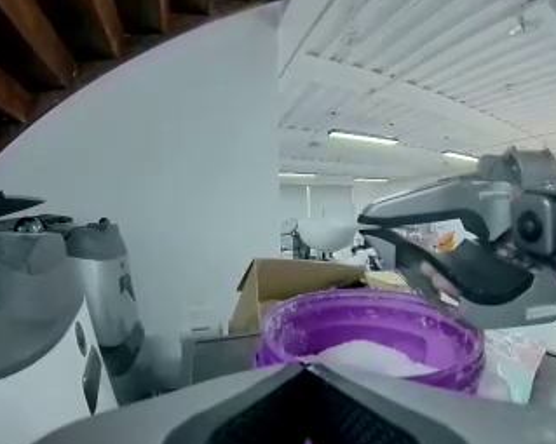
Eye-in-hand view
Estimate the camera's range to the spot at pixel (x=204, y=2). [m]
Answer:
1.14 meters
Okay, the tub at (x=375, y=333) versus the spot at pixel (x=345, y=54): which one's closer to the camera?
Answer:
The tub at (x=375, y=333)
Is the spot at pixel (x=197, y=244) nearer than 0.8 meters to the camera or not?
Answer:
No
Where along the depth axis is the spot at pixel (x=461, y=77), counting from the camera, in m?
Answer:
2.17 meters
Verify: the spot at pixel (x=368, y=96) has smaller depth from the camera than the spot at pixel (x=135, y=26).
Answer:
No
